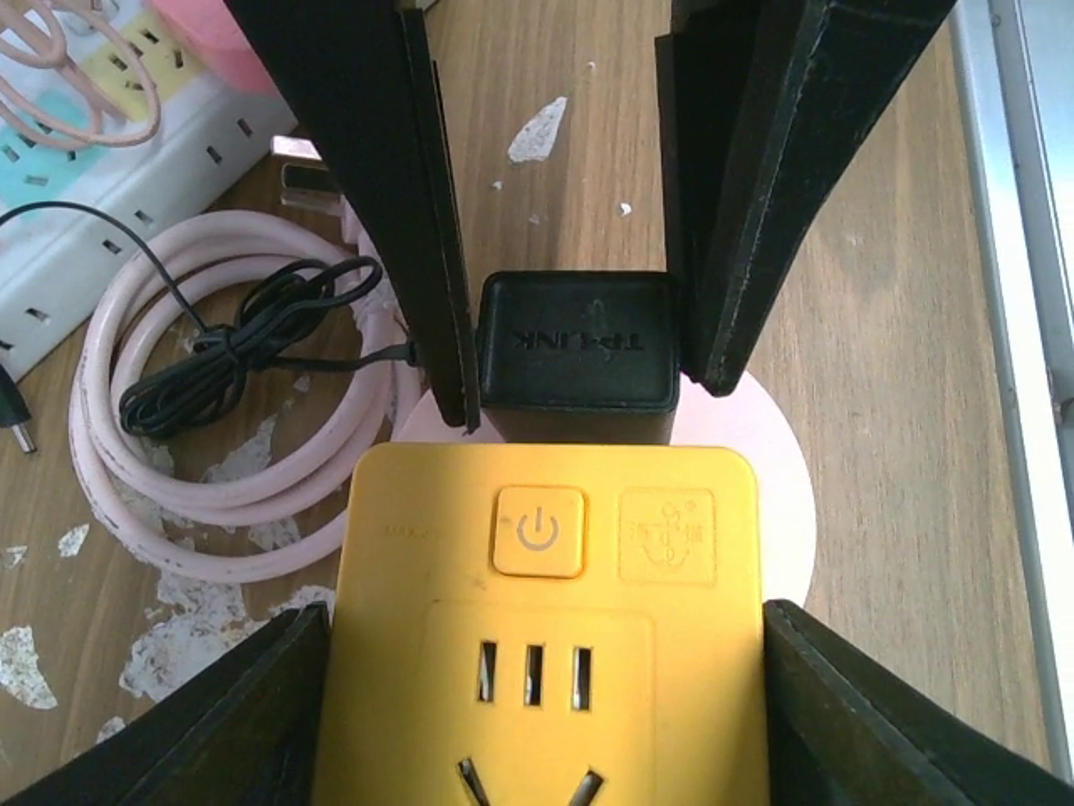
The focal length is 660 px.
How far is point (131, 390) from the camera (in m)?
0.187
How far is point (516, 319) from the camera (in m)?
0.114
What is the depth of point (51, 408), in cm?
20.3
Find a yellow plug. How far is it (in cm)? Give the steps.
Position in the image: (546, 633)
Endpoints: (334, 624), (761, 624)
Size in the image = 761 - 334 = 427 px
Actual size: about 5.7 cm
Distance = focal length * actual size / size in the image = 660 * 5.7 / 427 = 8.8 cm
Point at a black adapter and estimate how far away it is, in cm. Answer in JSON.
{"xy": [579, 345], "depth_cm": 11.1}
